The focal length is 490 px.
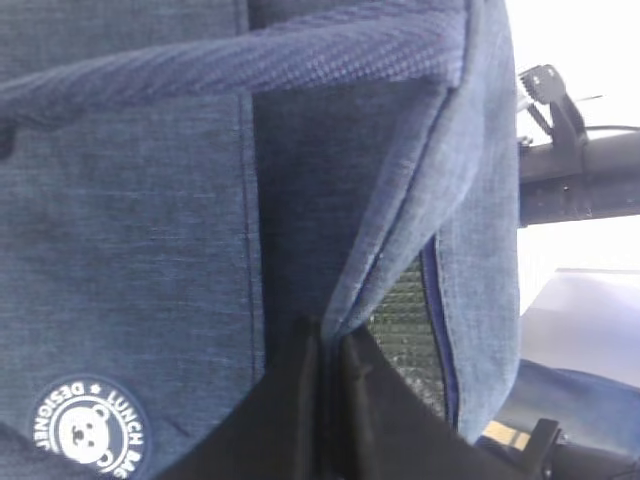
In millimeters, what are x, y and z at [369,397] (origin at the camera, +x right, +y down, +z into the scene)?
(8, 29, 81)

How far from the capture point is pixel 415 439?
7.0 cm

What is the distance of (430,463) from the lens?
6.4cm

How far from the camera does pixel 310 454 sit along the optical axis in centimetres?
6.6

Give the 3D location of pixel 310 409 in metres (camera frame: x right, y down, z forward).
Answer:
(-0.002, 0.030, 0.079)

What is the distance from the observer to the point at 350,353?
0.096 meters

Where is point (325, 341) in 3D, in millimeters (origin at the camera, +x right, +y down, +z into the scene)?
(1, 25, 103)

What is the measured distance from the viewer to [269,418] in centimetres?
7.6

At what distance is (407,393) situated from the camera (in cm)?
8.5

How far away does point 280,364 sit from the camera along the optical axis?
9.5cm

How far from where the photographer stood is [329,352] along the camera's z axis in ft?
0.328

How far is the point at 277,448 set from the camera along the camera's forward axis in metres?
0.068
